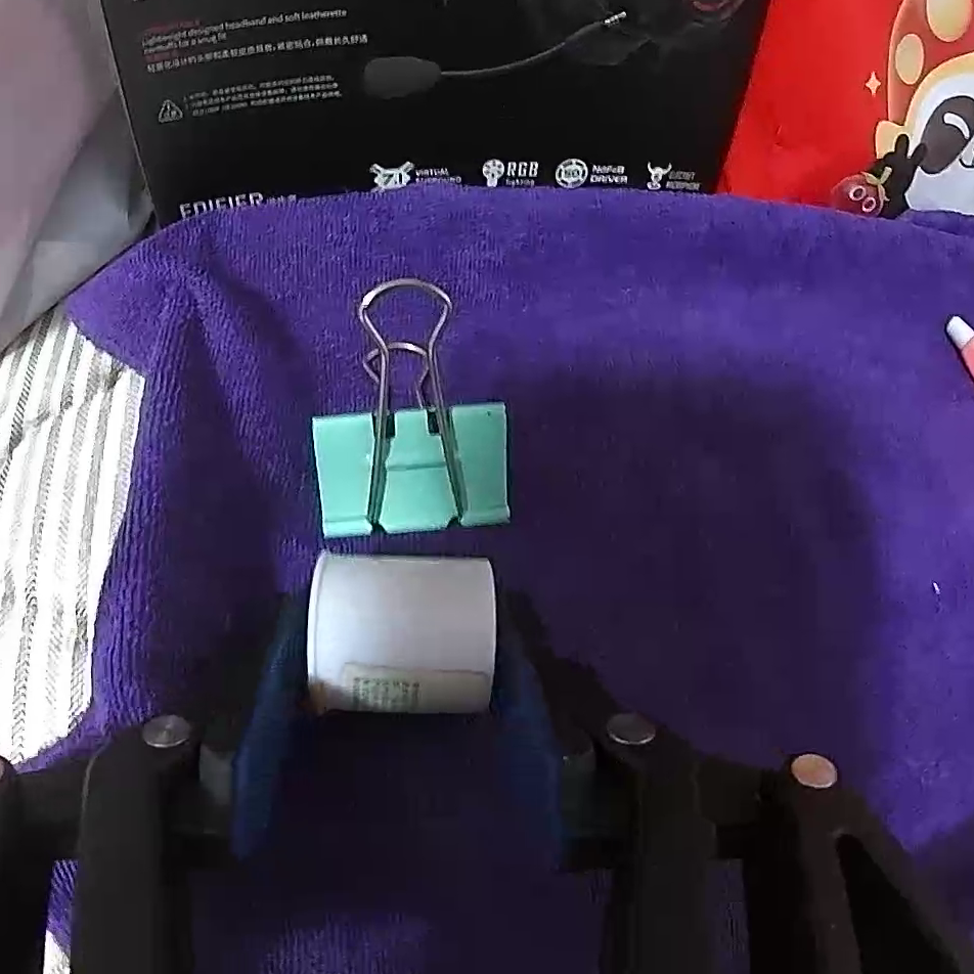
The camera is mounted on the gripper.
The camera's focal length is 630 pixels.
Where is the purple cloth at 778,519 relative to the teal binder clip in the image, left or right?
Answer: right
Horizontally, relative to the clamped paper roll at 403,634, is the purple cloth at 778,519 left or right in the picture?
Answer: right
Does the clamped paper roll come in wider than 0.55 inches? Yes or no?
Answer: Yes.
